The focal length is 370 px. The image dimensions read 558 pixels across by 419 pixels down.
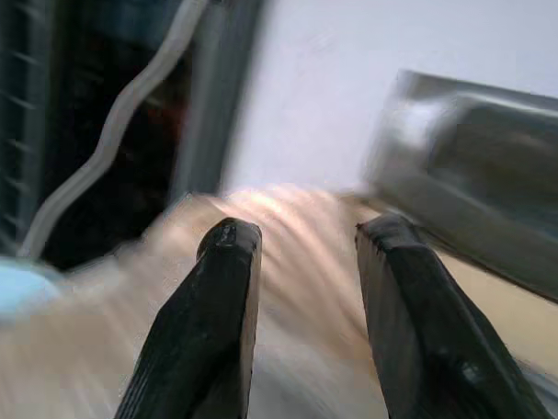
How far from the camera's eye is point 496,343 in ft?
0.205

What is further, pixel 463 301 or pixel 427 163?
pixel 427 163

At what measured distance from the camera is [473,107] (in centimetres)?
38.5

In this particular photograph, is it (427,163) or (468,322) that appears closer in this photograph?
(468,322)

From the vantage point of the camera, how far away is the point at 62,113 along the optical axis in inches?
35.77

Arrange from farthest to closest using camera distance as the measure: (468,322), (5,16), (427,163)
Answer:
(5,16)
(427,163)
(468,322)

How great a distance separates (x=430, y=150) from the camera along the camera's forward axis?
1.342ft

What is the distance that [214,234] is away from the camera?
83mm

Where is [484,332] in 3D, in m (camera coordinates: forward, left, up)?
(0.062, -0.035, -0.021)

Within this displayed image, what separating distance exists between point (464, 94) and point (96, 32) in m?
0.857

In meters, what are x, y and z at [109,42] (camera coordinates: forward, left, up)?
(0.898, 0.409, 0.403)

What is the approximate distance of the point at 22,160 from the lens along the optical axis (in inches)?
35.82

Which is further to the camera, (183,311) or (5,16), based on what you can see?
(5,16)

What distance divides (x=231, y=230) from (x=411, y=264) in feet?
0.128

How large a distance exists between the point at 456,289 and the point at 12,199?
1.119 m

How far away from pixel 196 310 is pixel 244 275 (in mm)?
12

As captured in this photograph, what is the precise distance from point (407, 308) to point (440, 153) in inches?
14.93

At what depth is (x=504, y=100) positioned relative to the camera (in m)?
0.371

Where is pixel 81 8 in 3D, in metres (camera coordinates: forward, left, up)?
(0.876, 0.466, 0.473)

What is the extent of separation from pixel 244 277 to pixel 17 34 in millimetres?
1048

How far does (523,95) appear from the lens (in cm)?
36.3

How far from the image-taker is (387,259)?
75 millimetres

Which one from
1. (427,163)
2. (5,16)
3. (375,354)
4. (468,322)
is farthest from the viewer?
(5,16)
